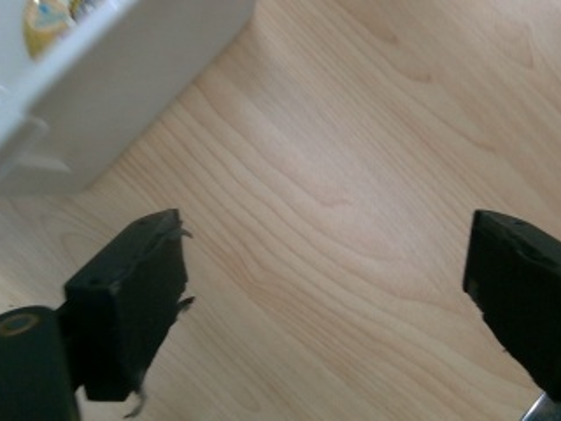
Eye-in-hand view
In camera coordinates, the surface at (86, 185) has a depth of 20.8 centimeters.
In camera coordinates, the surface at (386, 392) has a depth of 24.5 centimeters.
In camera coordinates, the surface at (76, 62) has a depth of 9.8 centimeters.
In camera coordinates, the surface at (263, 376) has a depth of 23.3 centimeters.
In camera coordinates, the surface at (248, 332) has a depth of 23.2 centimeters.
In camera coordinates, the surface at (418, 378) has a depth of 24.8 centimeters.
